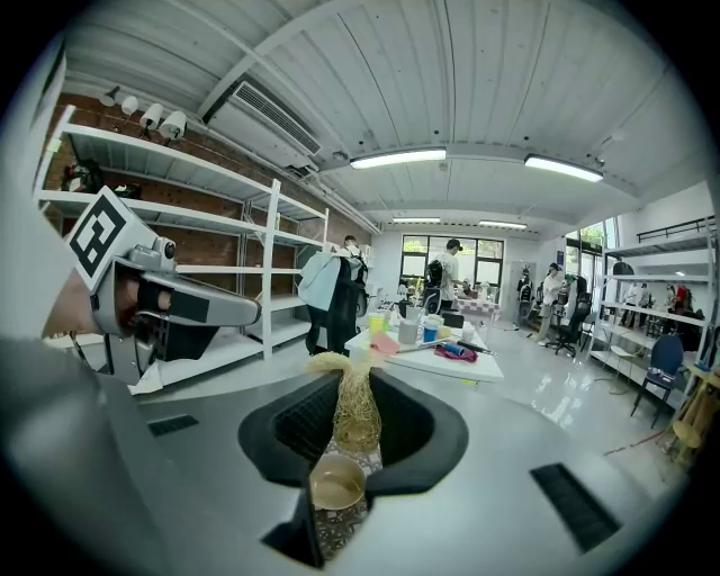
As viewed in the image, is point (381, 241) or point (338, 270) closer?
point (338, 270)

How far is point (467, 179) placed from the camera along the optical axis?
7.994 ft

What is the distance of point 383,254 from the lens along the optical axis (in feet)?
17.583

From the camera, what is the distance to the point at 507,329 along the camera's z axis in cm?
334.2

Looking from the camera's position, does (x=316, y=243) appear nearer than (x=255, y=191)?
No

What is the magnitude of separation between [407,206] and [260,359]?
416.1 cm

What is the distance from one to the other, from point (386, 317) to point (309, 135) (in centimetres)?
225.8

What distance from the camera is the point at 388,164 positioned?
2.486 m

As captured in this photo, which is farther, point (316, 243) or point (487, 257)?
point (487, 257)

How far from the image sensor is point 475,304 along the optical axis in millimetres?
2099

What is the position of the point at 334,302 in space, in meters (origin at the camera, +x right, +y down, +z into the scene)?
(-0.156, 0.119, 1.116)

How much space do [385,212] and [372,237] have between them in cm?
134.3

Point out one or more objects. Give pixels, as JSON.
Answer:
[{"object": "small tan round bowl", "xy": [336, 486]}, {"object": "black wire-mesh counter", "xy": [334, 533]}]

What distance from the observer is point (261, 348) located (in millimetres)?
1662

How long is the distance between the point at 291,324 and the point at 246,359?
0.881 metres

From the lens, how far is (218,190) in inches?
55.86

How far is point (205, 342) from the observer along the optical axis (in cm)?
13.6

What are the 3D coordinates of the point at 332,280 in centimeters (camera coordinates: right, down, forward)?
(-16.4, -2.3, 107.6)
